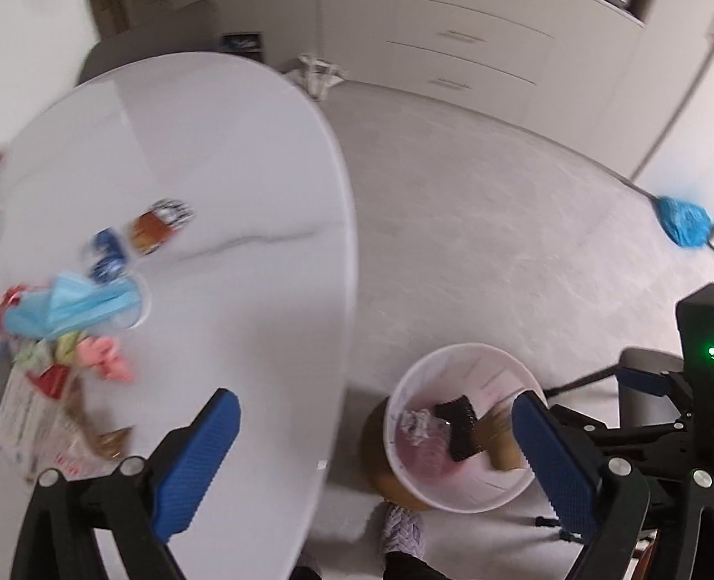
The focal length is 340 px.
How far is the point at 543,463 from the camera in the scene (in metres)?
0.08

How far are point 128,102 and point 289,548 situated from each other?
0.71 m

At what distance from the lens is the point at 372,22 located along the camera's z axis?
1397 mm

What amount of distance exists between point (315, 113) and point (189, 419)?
38.5 cm

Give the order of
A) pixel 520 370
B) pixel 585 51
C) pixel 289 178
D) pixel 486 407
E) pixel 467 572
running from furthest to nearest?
pixel 585 51 → pixel 467 572 → pixel 486 407 → pixel 520 370 → pixel 289 178

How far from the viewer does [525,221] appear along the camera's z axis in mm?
1320

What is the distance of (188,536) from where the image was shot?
18.3 centimetres

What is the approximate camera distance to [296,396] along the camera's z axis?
242mm

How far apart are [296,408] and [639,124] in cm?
205.1

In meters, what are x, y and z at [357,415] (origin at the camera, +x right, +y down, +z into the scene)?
(-0.001, 0.360, 0.942)

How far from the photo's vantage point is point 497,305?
1124 millimetres

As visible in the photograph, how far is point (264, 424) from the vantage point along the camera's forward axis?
9.08 inches

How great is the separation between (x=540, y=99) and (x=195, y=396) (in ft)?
6.36

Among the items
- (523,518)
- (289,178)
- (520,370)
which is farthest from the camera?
(523,518)

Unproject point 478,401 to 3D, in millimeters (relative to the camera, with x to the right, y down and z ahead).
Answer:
(233, 214, 604)

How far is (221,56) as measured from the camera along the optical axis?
0.53m

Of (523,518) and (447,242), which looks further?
(447,242)

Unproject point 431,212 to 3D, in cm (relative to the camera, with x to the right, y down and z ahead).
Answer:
(29.3, -30.9, 131.5)

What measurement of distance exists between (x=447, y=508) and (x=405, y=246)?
964mm

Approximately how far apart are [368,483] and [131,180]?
894mm

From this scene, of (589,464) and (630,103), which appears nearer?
(589,464)

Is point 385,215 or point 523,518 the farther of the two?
point 385,215

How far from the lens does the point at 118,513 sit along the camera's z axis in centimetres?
4.8
